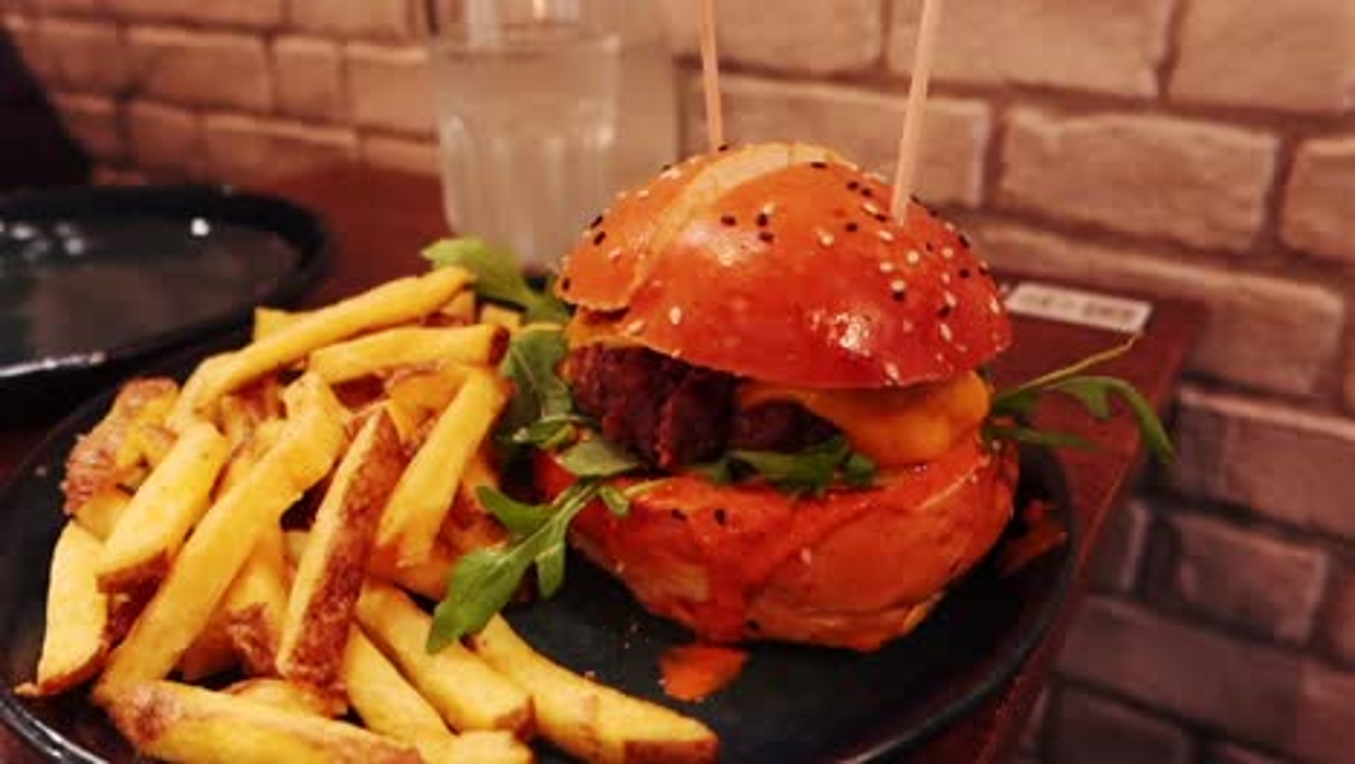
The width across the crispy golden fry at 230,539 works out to 0.5 in.
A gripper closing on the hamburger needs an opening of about 4.3 in.
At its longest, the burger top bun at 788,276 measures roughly 3.8 in.
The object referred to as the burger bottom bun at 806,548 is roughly 3.7 in long.
